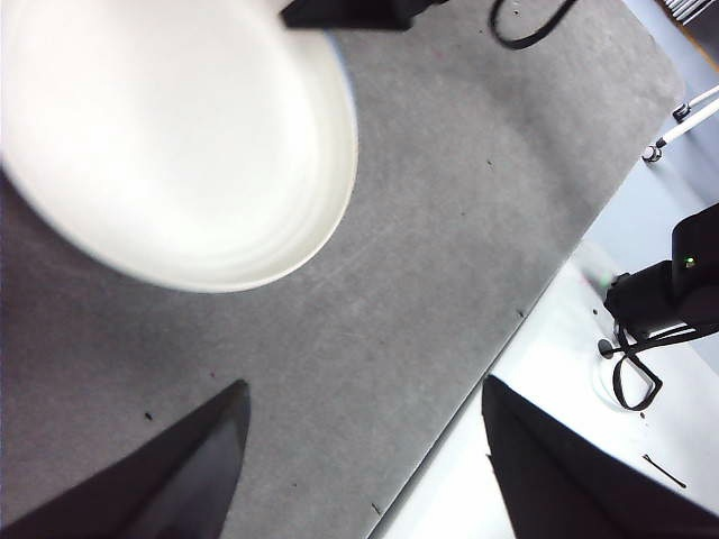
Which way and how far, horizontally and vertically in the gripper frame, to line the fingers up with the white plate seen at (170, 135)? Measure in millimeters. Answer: Move 114 millimeters left and 41 millimeters up.
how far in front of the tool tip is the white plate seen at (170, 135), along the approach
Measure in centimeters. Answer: Around 19.6 centimeters to go.
